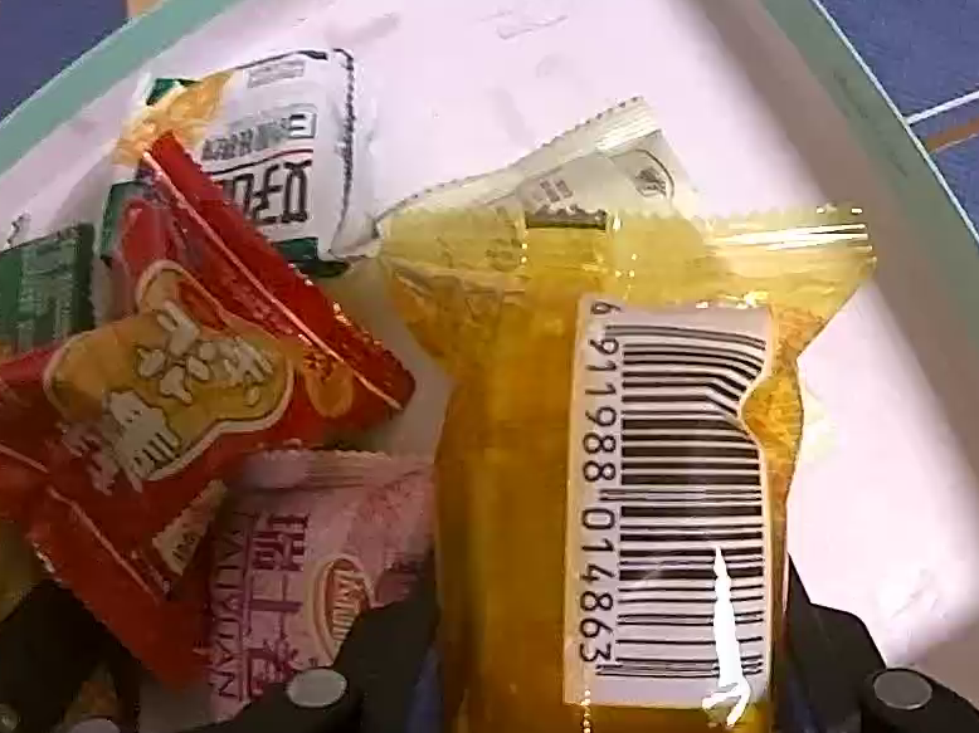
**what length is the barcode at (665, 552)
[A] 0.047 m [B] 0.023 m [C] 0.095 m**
[A]

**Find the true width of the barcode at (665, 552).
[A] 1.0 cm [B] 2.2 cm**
[B]

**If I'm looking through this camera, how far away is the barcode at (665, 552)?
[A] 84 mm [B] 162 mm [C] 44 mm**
[A]

